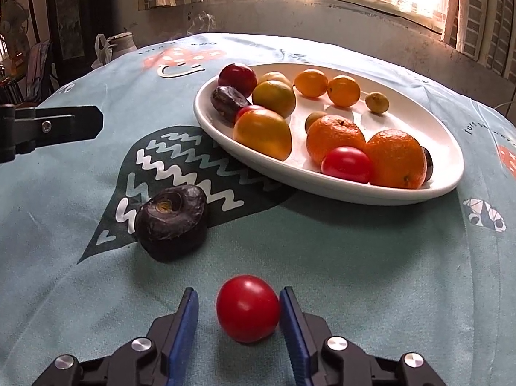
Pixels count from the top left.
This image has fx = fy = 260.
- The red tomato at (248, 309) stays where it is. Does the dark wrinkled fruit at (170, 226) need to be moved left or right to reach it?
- Right.
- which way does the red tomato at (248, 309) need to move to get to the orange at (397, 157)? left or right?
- Right.
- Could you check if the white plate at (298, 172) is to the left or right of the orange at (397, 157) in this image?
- Left.
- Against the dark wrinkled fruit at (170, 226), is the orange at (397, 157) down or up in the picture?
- Up.
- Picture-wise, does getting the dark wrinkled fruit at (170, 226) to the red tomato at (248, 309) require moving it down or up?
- Down.
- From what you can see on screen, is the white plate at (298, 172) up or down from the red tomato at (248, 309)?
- Up.
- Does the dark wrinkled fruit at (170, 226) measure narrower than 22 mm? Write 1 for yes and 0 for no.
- 0
